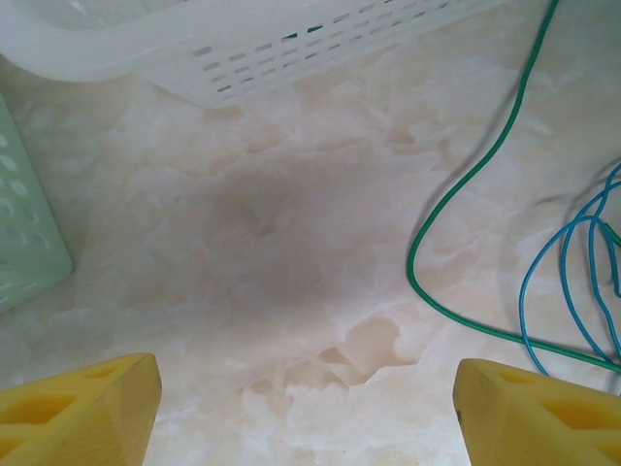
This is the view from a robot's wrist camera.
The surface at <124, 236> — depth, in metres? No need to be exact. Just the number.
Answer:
0.20
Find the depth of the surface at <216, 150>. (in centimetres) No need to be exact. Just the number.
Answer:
20
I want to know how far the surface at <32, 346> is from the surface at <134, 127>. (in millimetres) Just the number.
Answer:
126
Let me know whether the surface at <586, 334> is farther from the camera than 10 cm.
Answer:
Yes.
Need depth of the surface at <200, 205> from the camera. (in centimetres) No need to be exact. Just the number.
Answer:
20
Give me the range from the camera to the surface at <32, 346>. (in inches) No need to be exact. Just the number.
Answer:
8
